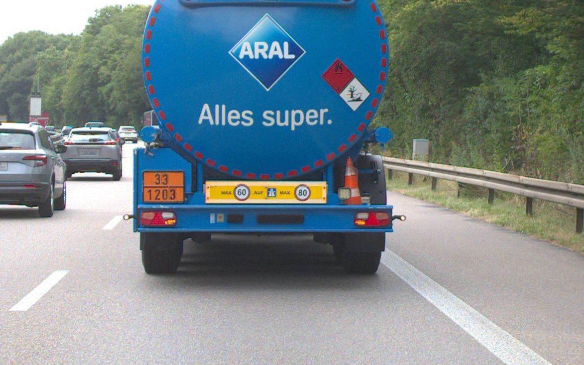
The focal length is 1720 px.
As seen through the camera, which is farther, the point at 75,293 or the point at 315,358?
the point at 75,293

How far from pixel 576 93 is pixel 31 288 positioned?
92.0 feet

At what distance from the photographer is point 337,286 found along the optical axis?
1675 cm

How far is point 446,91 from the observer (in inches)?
2293

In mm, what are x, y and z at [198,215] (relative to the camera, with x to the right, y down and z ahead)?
(-841, 291, 15449)

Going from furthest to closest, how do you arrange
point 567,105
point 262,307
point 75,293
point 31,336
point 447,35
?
point 447,35
point 567,105
point 75,293
point 262,307
point 31,336

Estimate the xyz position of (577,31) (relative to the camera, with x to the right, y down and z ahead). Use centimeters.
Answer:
(690, -363, 4170)

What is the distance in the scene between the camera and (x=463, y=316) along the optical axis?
46.6ft

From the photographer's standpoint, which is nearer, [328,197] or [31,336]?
[31,336]

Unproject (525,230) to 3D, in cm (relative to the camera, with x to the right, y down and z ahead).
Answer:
(354, 72, 2618)

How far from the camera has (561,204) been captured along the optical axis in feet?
98.6

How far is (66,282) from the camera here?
16.9 metres

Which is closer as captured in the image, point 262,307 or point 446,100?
point 262,307

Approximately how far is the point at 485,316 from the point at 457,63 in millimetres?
42326

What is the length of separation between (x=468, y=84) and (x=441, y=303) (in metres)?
40.3

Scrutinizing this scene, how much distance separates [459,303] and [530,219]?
1234 cm

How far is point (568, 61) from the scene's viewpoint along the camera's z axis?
1912 inches

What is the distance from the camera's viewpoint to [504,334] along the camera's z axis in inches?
512

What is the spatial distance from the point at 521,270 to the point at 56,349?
8.12 metres

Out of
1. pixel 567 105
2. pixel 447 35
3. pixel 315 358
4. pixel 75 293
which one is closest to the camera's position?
pixel 315 358

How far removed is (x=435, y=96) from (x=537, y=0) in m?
9.93

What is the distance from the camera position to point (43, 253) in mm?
20637

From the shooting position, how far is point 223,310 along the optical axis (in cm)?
1457
